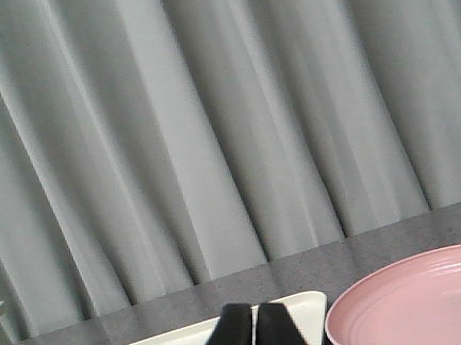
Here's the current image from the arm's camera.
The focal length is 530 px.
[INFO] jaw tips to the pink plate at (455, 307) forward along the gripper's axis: 11.3 inches.
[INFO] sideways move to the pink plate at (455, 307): Right: 6.8 inches.
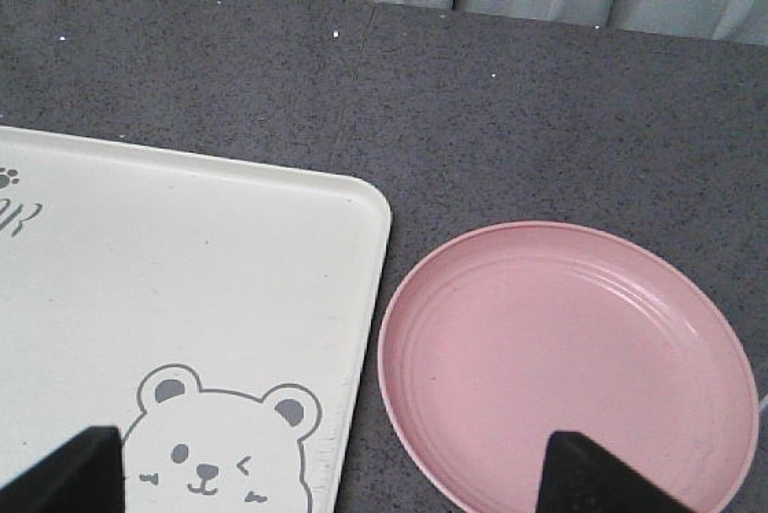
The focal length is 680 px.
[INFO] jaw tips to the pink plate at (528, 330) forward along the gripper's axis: 10.7 inches.
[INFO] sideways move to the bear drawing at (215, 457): Left: 2.5 inches.
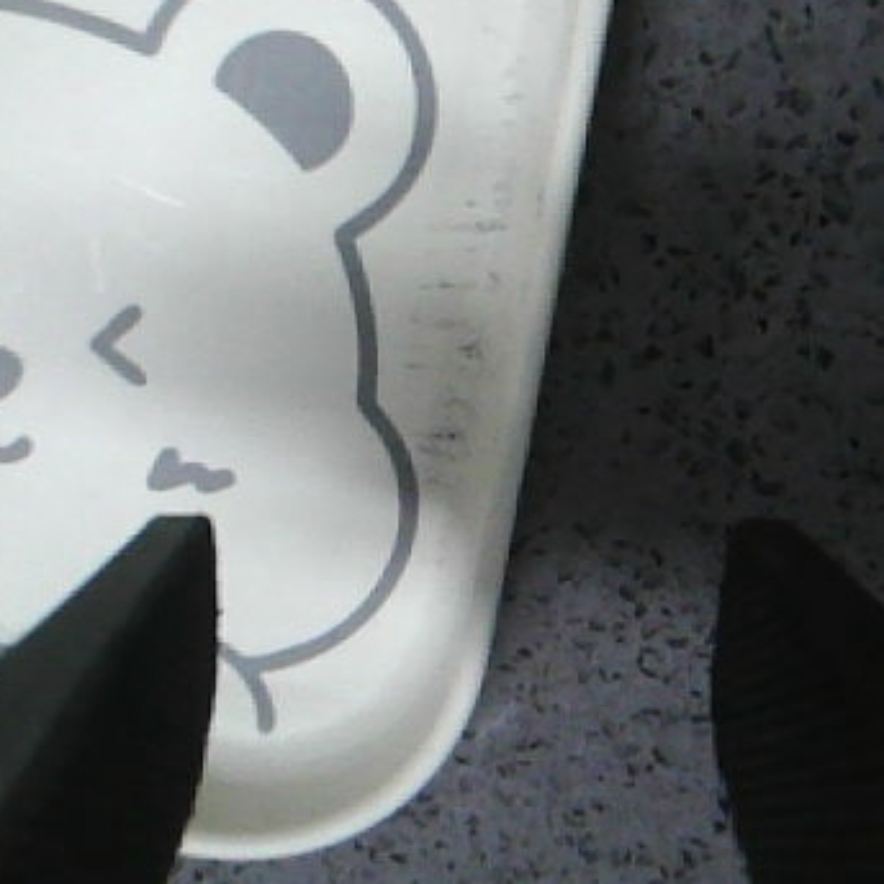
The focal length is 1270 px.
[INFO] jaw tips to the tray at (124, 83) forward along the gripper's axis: 2.0 inches.
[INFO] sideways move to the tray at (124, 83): Left: 1.6 inches.
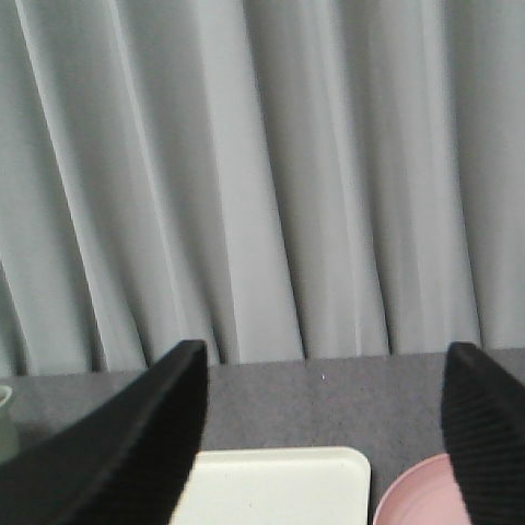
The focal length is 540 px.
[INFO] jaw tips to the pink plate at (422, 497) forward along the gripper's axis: 10.9 inches.
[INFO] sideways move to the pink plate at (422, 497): Right: 3.5 inches.
